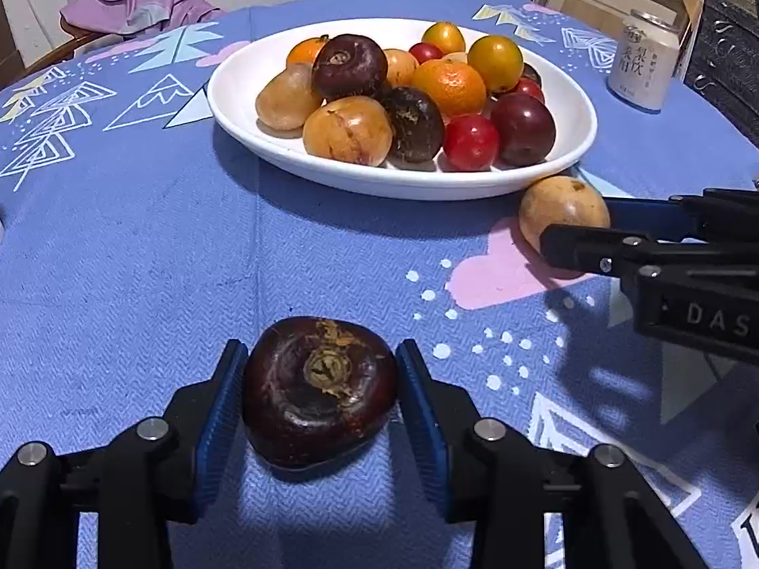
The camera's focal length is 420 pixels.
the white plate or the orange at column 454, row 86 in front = orange
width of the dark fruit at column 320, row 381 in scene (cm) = 4.1
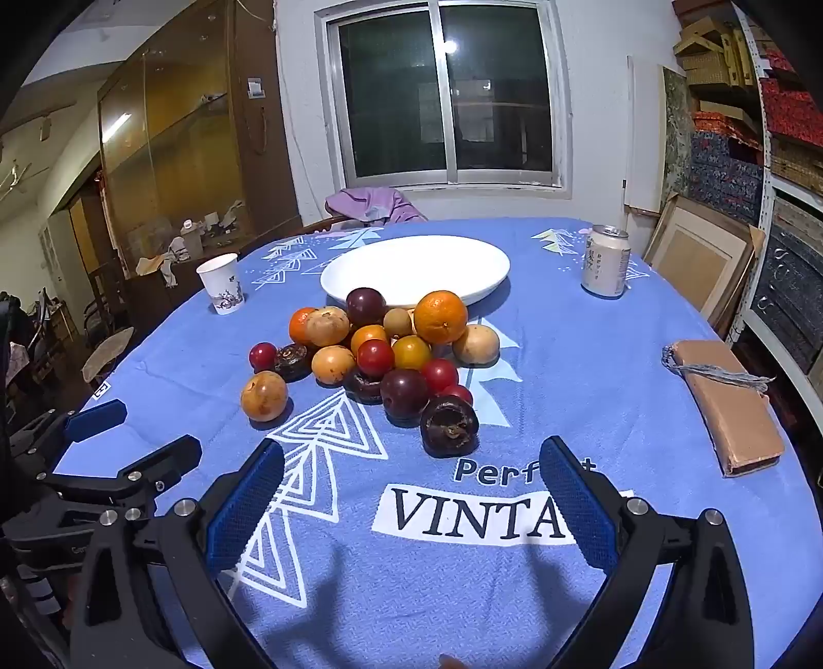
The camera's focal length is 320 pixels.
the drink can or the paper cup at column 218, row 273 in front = drink can
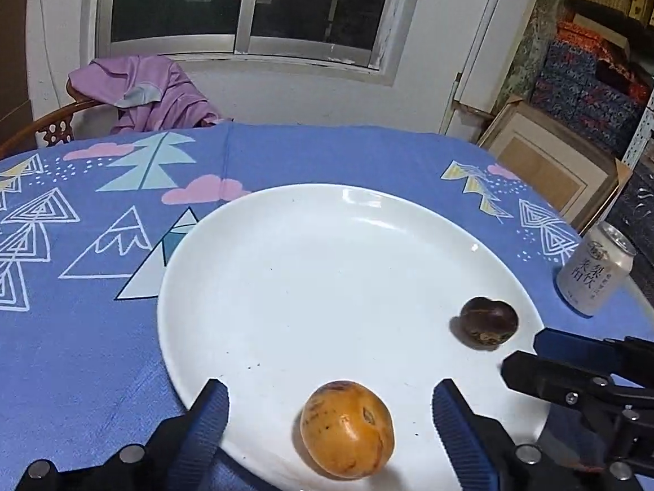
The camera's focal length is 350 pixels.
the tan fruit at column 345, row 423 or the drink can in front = tan fruit
